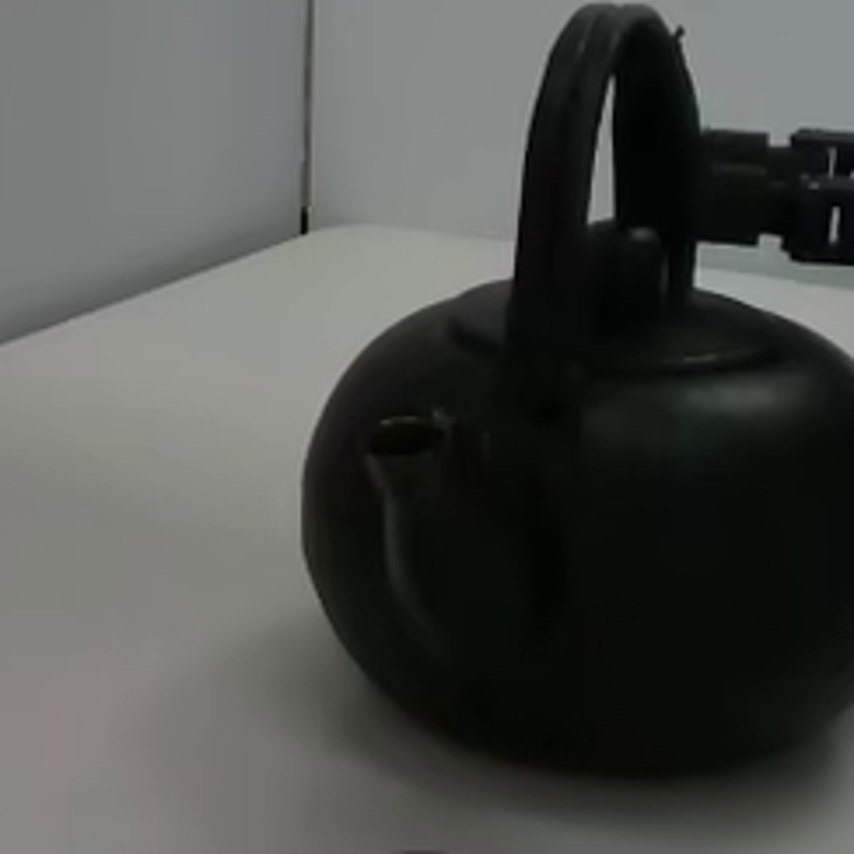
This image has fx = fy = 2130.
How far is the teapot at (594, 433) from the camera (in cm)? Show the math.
Real size ≈ 11.4 cm
Edge pixels: (320, 592), (787, 323)
Size in pixels = √((787 − 320)² + (592 − 323)²) = 539 px
Depth = focal length × real size / size in pixels = 2130 × 11.4 / 539 = 45.1 cm
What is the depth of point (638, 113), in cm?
47.5
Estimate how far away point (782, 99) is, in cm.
87.8
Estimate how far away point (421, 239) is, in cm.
94.9
